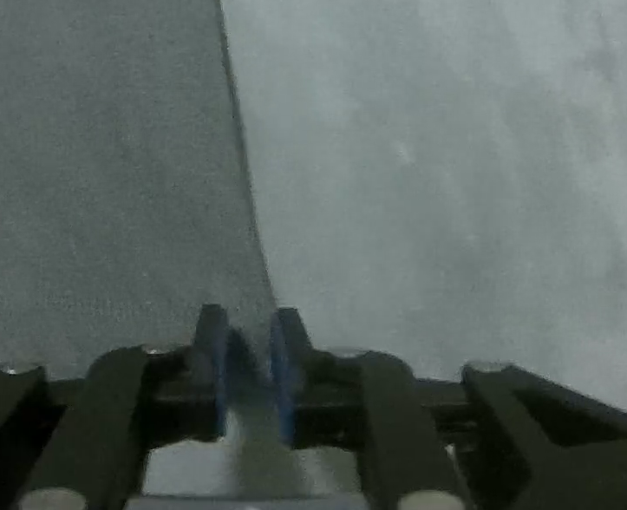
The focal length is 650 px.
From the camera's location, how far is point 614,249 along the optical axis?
18.2 centimetres

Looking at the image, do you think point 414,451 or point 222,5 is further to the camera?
point 222,5

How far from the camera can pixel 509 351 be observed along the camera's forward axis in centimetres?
17.1

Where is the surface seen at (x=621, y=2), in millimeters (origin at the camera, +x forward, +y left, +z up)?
(224, -127, 96)

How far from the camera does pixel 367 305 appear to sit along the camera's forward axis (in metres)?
0.178

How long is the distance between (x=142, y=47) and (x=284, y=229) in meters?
0.084

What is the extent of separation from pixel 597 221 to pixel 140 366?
148 millimetres

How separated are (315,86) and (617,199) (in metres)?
0.106

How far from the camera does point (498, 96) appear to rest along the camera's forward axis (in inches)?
8.11

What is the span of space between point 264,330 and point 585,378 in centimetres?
9.0

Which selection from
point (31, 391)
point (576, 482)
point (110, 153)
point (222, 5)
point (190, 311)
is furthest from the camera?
point (222, 5)

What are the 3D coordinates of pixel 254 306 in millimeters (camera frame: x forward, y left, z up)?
(163, 15, -13)

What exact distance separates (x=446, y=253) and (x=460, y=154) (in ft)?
0.112

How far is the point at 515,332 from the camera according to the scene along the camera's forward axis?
173mm

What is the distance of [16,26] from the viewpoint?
21.6cm

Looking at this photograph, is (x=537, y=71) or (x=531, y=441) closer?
(x=531, y=441)

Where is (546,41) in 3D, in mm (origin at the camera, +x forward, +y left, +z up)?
(216, -87, 75)

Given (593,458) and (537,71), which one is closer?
(593,458)

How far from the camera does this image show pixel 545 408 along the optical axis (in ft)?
0.280

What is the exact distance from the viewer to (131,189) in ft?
0.616

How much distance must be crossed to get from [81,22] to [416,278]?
0.492 feet

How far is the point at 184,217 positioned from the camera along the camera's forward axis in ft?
0.604

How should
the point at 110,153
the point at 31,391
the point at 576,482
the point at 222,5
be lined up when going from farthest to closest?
the point at 222,5, the point at 110,153, the point at 31,391, the point at 576,482
